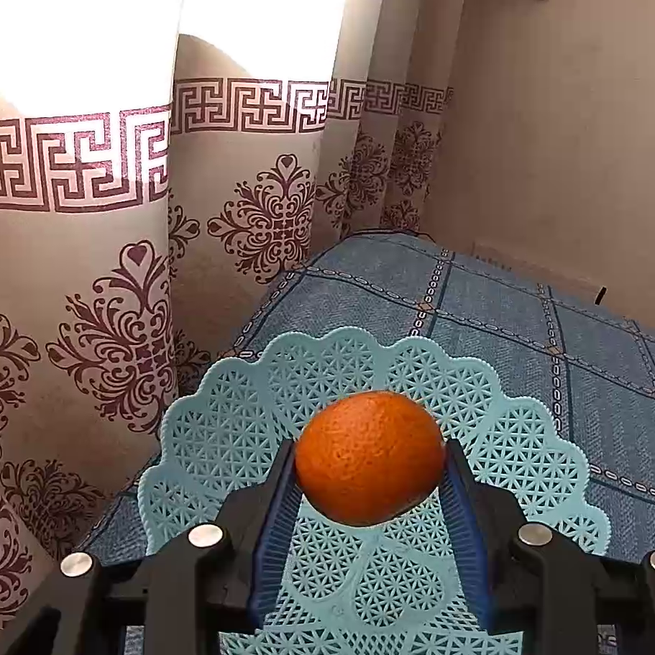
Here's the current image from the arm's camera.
Q1. Camera-relative depth: does the pale turquoise lattice basket at x=370, y=641 move closer or farther to get to the rough orange at x=370, y=456?
A1. closer

Q2. To reach the rough orange at x=370, y=456 in this image, which way should the pale turquoise lattice basket at x=370, y=641 go vertically?
A2. up

Q3. is the rough orange at x=370, y=456 less than 1.6 cm across
A3. no

